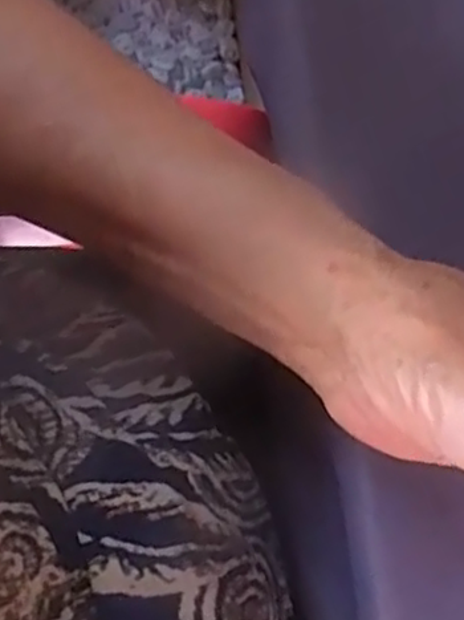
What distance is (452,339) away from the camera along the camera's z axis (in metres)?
0.200

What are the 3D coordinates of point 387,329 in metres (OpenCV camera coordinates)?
(0.039, 0.005, 0.207)

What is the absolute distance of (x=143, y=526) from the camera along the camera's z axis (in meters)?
0.271

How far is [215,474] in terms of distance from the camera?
1.009ft

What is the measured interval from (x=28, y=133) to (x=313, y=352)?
0.356 feet

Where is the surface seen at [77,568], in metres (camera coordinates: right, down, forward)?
(-0.046, 0.078, 0.252)

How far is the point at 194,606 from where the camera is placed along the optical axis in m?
0.269

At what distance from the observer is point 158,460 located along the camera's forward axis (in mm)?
290

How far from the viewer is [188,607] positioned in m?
0.268

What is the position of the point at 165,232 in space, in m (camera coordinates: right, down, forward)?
(-0.020, -0.023, 0.247)

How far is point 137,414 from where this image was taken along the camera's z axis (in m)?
0.299

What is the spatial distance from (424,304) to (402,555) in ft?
0.333

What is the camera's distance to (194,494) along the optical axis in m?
0.291

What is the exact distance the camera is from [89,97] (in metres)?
0.248

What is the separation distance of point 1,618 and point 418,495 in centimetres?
13.1

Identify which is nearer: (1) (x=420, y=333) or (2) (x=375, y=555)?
(1) (x=420, y=333)

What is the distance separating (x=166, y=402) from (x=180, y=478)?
0.035m

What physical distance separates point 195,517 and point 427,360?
118 millimetres

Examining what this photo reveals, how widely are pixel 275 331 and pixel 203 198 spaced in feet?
0.141
